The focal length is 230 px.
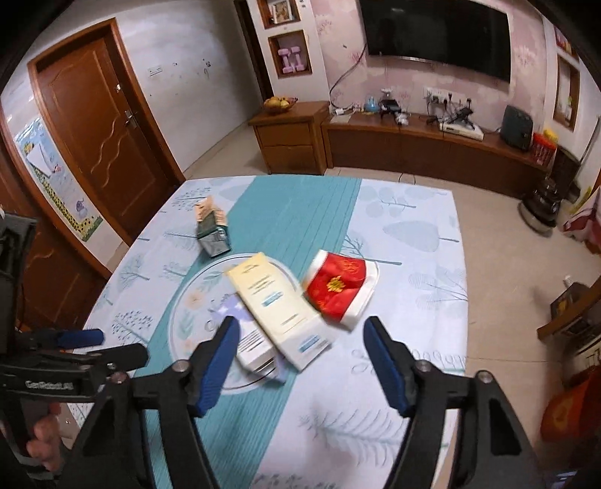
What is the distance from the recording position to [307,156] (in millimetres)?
1471

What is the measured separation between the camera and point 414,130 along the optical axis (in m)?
1.135

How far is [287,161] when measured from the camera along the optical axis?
155.8 cm

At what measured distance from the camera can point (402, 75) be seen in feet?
3.696

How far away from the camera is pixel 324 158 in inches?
59.96

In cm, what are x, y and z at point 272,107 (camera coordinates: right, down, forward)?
(-19.2, -100.7, 128.2)

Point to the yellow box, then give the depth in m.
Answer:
(278,305), 0.229 m

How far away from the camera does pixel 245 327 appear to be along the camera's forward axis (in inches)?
8.93

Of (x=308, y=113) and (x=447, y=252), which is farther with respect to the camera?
(x=308, y=113)

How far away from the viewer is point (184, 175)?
2042mm

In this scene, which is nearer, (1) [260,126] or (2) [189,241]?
(2) [189,241]

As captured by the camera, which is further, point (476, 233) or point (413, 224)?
point (476, 233)

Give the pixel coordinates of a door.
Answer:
(101, 124)

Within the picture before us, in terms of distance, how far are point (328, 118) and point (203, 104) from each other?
1.578 metres

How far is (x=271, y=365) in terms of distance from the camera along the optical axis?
0.692 ft

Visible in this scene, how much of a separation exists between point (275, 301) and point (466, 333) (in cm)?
22.1

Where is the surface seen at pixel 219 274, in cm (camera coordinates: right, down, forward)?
(-12.1, 2.3, 32.5)

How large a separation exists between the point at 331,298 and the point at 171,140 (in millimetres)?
2373

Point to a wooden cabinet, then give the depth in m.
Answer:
(289,138), 1.400 m

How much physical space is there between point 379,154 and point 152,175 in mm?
2039
